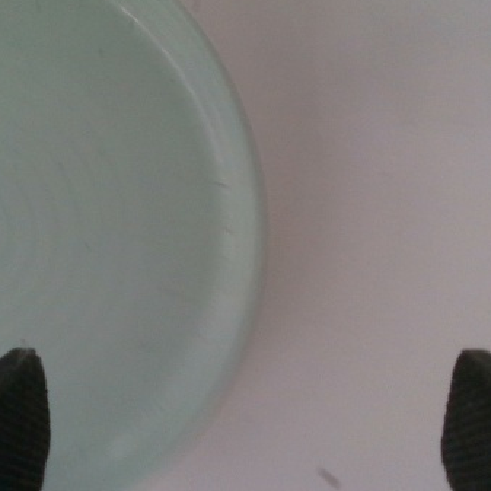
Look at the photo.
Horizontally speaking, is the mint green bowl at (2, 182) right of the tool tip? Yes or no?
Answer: no
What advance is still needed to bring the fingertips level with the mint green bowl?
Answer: 89 mm
